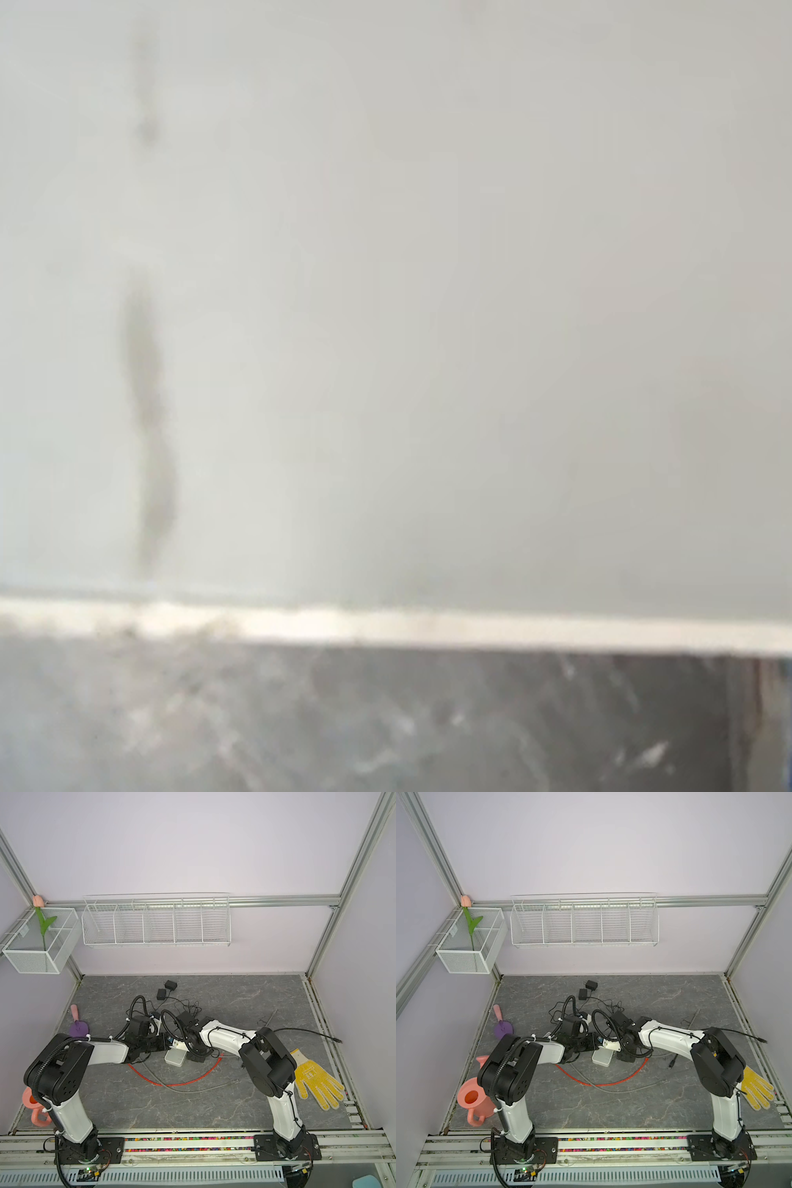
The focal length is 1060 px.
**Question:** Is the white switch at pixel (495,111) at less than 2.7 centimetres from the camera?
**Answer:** no

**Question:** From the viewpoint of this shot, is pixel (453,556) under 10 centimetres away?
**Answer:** yes

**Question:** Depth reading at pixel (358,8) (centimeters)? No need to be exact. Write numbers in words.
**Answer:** six centimetres

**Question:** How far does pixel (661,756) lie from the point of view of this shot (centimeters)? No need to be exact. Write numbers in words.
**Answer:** ten centimetres

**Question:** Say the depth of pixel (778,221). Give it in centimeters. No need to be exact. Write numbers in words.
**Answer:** six centimetres

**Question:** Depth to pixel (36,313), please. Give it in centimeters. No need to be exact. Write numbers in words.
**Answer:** seven centimetres

